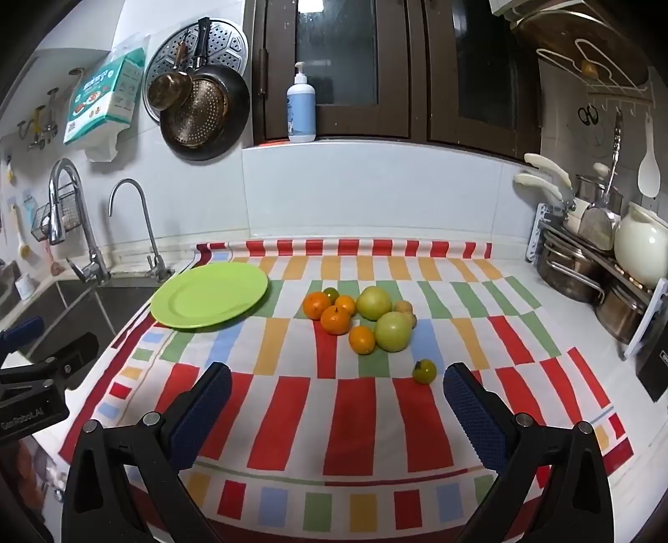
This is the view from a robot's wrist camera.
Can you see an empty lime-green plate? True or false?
true

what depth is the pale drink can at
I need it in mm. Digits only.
pale drink can not found

